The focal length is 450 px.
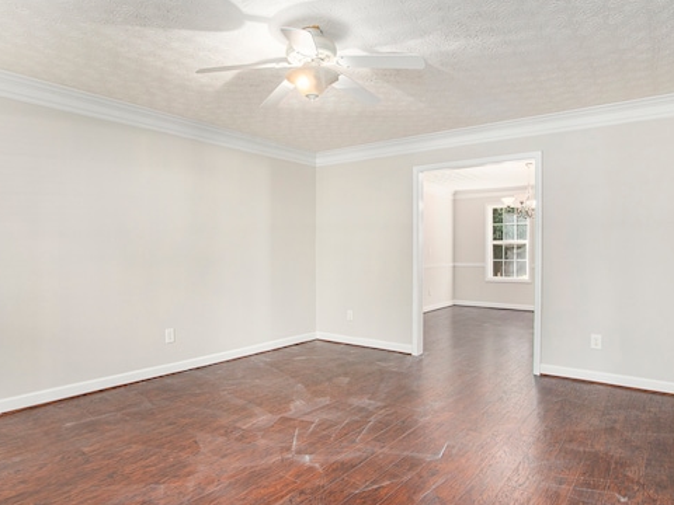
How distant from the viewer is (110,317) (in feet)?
12.6

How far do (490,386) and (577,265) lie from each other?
4.52ft

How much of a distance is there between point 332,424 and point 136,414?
4.77ft

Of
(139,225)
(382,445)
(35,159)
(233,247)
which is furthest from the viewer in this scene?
(233,247)

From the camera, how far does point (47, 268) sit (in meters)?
3.45

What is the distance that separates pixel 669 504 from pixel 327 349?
3.64m

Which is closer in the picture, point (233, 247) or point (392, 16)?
point (392, 16)

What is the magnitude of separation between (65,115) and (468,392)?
13.3 feet

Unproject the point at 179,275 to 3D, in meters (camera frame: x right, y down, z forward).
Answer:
(-1.56, 0.23, 4.37)

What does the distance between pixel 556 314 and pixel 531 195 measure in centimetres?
412

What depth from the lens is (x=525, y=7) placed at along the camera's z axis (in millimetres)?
2340

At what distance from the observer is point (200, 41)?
8.85ft

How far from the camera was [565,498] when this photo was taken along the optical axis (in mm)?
2202

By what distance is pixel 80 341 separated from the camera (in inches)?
144

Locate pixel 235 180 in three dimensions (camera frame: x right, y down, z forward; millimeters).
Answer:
(-1133, -803, 4908)

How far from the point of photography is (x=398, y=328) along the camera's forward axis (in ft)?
17.4

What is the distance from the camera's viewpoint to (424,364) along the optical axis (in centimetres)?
476

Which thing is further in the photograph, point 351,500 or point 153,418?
point 153,418

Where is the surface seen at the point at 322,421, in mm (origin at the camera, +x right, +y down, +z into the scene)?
(-106, 1188, 3143)

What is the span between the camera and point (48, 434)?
290 centimetres

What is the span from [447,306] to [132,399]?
23.0ft

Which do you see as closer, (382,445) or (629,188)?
(382,445)

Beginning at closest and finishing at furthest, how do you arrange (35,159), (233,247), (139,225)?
(35,159) < (139,225) < (233,247)
